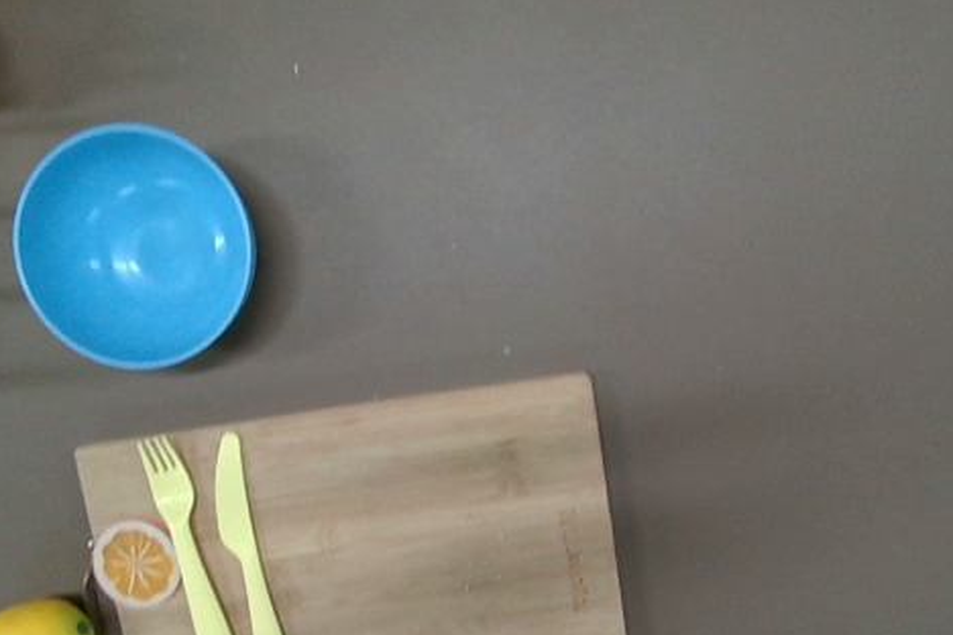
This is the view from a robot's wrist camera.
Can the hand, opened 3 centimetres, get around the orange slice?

No.

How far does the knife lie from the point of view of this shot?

49.8 centimetres.

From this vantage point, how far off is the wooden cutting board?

50.2 centimetres.

